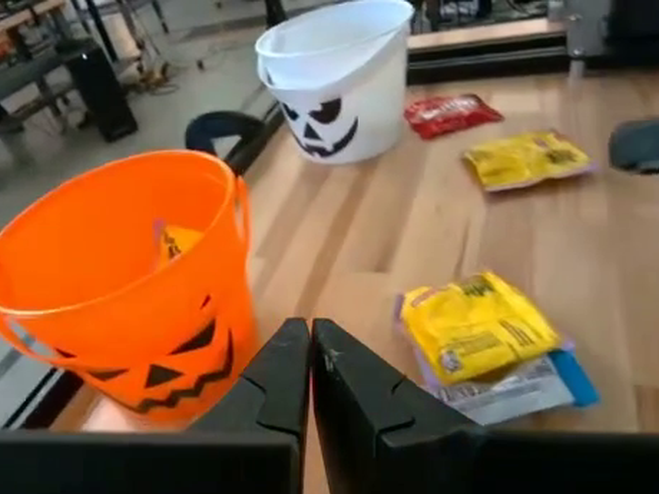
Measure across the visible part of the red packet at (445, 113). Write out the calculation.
Actual size ≈ 7.9 cm
Edge pixels: (408, 124), (485, 103)
Apparent size = √((485 - 408)² + (124 - 103)²) = 80 px
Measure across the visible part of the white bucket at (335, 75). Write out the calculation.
Actual size ≈ 13.3 cm
Edge pixels: (262, 82), (406, 82)
Apparent size = 406 - 262 = 144 px
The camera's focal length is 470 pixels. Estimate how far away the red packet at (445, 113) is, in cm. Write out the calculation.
Depth = focal length × actual size / apparent size = 470 × 7.9 / 80 = 46.4 cm
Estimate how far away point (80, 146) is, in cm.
322.5
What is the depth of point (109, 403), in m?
0.305
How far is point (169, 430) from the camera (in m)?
0.279
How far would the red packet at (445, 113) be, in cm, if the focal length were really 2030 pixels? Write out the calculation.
Depth = focal length × actual size / apparent size = 2030 × 7.9 / 80 = 200.5 cm
